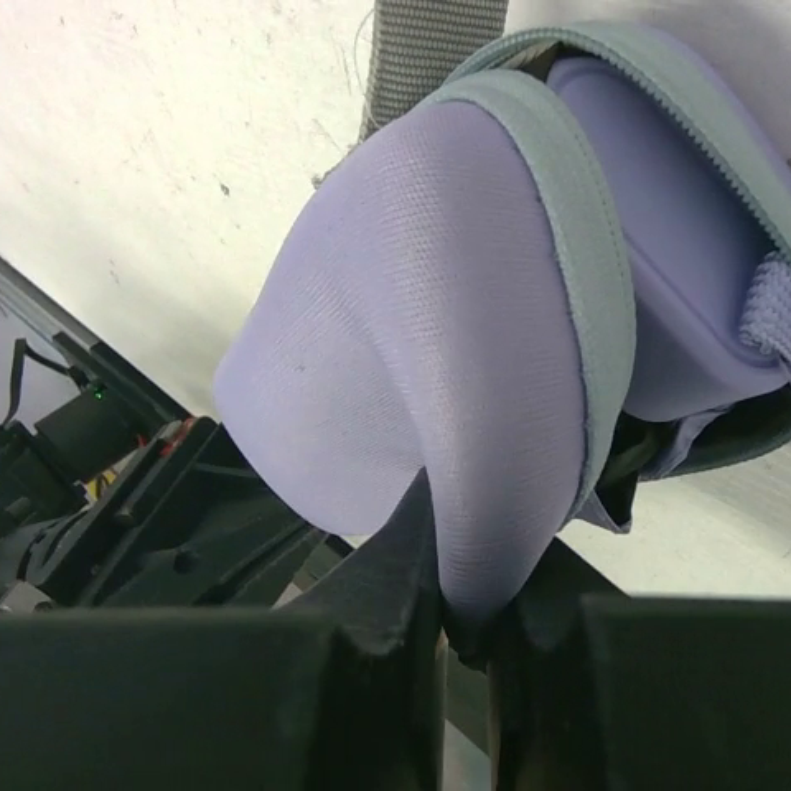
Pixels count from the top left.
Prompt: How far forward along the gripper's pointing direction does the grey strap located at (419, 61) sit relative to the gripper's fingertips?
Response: 0.055 meters

